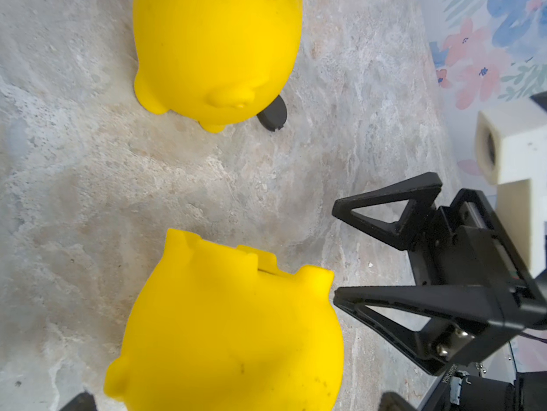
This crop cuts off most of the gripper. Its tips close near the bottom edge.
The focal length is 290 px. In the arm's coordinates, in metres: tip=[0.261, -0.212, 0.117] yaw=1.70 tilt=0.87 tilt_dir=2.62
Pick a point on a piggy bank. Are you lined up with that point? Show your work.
Piggy bank: pixel (217, 23)
Spot straight below the gripper: (213, 390)
Offset right in the picture ~ 0.002 m
Offset up in the picture ~ 0.151 m
Picture right, in the arm's axes = (cos(yaw), sin(yaw)) = (cos(1.70), sin(1.70)) = (-0.129, 0.992)
Picture up, in the arm's axes = (-sin(yaw), cos(yaw)) = (-0.992, -0.129)
Move = offset right * picture right + offset up * picture up = 0.002 * (-0.129, 0.992) + 0.151 * (-0.992, -0.129) = (-0.150, -0.017) m
New position = tip + move = (0.261, -0.212) + (-0.150, -0.017) = (0.111, -0.229) m
Distance to move = sqrt((-0.150)**2 + (-0.017)**2) = 0.151 m
Lined up (within 0.02 m)? 0.151 >= 0.02, so no
